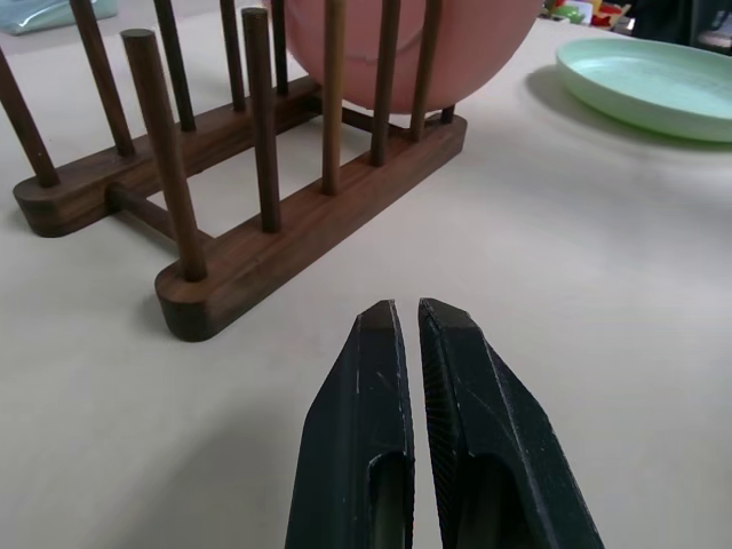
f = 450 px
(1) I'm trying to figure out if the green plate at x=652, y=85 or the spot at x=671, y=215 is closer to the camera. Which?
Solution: the spot at x=671, y=215
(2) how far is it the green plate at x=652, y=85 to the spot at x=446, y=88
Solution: approx. 273 millimeters
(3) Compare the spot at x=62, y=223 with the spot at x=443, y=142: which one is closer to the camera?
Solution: the spot at x=62, y=223
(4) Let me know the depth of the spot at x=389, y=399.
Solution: approx. 67 millimeters
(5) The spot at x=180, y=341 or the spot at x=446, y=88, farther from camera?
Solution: the spot at x=446, y=88
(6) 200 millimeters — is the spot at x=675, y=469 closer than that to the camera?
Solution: yes
